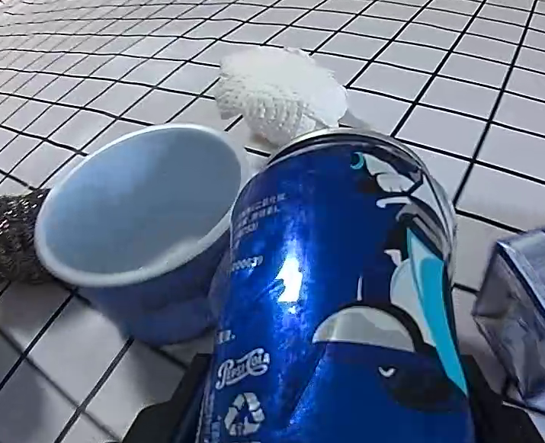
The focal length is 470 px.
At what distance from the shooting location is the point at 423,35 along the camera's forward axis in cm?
32.1

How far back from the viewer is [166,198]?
0.20 meters

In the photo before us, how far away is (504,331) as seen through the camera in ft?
0.43

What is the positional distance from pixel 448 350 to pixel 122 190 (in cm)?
15.2

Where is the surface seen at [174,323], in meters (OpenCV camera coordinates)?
(-0.036, 0.036, 0.162)

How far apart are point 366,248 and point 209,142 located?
4.03 inches

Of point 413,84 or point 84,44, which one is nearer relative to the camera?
point 413,84

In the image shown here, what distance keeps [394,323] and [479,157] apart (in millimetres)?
166

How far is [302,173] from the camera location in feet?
0.37

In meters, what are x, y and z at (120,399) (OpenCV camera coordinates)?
(-0.060, 0.067, 0.163)

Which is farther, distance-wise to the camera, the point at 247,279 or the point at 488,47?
the point at 488,47

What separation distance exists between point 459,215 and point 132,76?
27.5 centimetres

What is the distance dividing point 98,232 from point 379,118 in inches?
6.33

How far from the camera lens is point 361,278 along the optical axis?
90 millimetres

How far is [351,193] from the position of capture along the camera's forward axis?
106mm

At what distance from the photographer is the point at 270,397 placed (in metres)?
0.08

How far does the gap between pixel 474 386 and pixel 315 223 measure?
49mm

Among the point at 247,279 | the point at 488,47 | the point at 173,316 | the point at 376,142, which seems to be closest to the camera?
the point at 247,279

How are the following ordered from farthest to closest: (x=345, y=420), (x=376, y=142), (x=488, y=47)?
(x=488, y=47)
(x=376, y=142)
(x=345, y=420)

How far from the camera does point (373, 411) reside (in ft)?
0.24

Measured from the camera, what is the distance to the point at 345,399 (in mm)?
74

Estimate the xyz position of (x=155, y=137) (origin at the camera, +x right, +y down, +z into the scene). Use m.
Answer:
(-0.049, -0.035, 0.190)

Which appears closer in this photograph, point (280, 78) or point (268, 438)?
point (268, 438)
